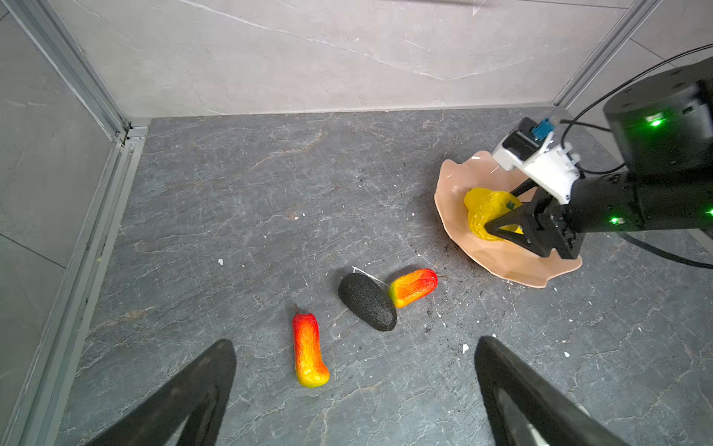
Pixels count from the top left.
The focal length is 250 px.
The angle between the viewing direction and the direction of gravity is 33 deg.
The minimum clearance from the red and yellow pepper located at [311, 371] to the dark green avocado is 4.2 centimetres.
